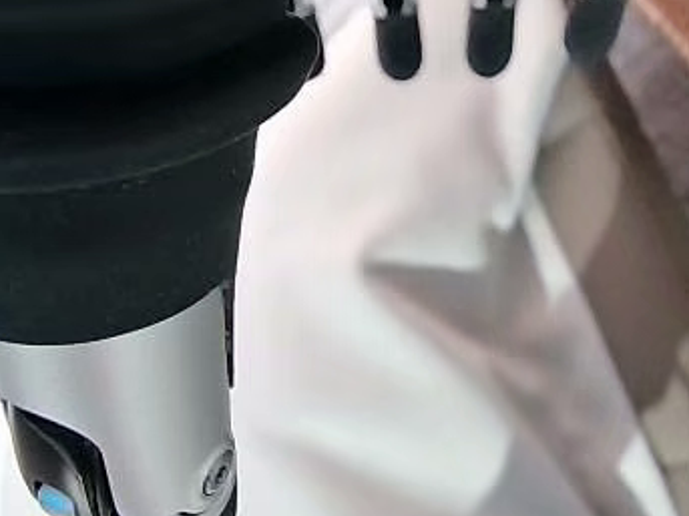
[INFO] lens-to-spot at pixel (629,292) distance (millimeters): 387
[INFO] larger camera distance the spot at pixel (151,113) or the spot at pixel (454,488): spot at pixel (454,488)
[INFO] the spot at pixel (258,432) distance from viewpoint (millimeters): 376
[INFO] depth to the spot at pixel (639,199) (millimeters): 399
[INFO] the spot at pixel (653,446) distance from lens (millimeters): 369
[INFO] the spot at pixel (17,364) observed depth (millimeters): 65
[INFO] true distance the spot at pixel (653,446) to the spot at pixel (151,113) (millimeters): 396
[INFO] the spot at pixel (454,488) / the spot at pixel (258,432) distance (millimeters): 117
